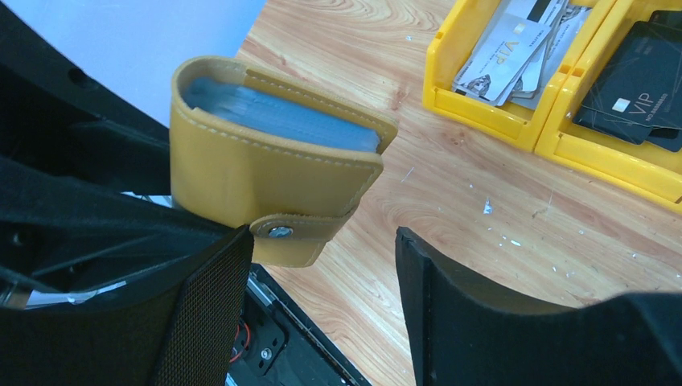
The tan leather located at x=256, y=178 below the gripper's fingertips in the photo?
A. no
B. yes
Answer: A
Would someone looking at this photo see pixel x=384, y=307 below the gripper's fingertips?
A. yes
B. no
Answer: A
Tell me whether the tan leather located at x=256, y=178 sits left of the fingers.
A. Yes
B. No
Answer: A
